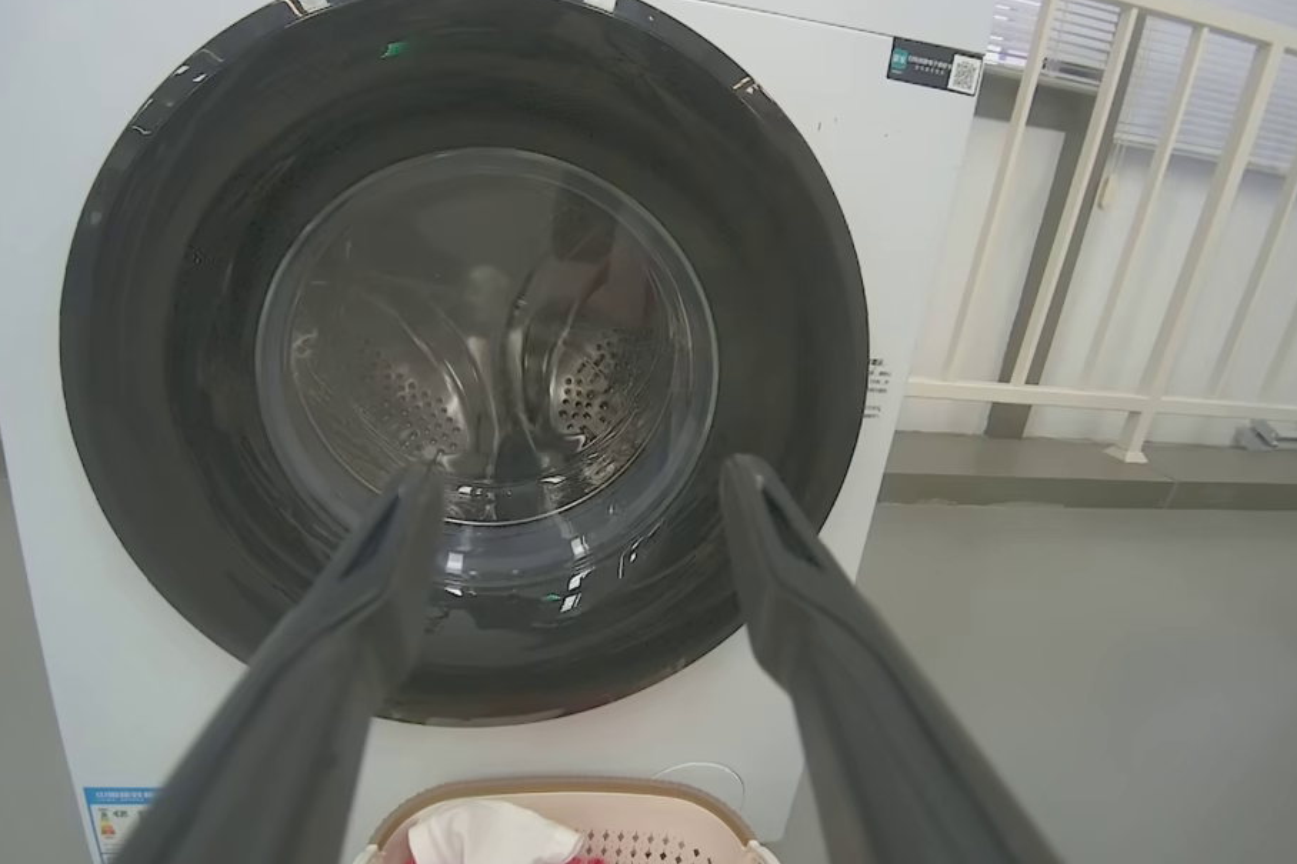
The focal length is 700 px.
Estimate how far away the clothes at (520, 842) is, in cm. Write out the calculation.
True size: about 13.2 cm
Edge pixels: (407, 842), (584, 842)
Size in pixels = 584 - 407 = 177 px
Depth = focal length * true size / size in pixels = 700 * 13.2 / 177 = 52.2 cm
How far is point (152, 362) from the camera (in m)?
0.404
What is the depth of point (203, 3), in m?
0.372
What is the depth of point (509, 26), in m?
0.367
